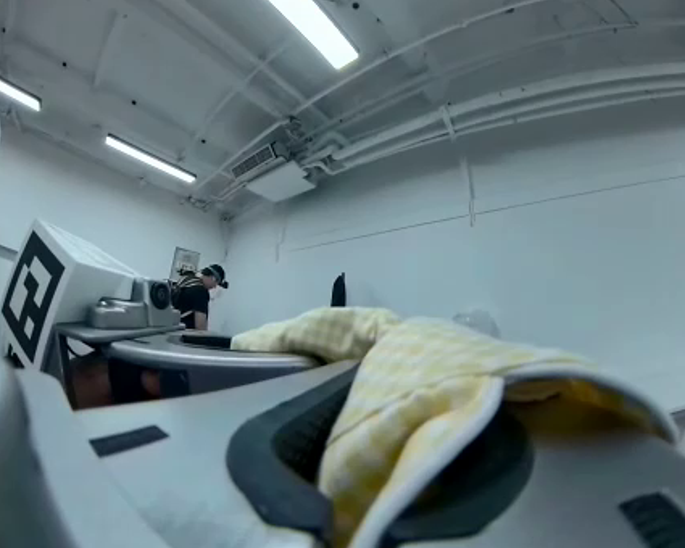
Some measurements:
Q: Who is nearer to the camera, the spot at pixel <376, 105> or the spot at pixel <603, 226>?
A: spot at pixel <603, 226>
Q: How much distance separates the camera from the spot at pixel <516, 83>, in metres? Leave out the unit.
A: 1.48
Q: Can you measure the spot at pixel <376, 105> to the spot at pixel <194, 252>, in metres? Leave out the unit.
A: 3.72
Q: What's the camera depth reading for the spot at pixel <194, 252>, in metres? Leave out the unit.
A: 3.98
Q: Does the spot at pixel <389, 97> sit beyond the 1 meter mark from the camera? Return a boolean.
A: True
Q: checking depth order, the spot at pixel <481, 194> or the spot at pixel <386, 242> nearer the camera?
A: spot at pixel <481, 194>
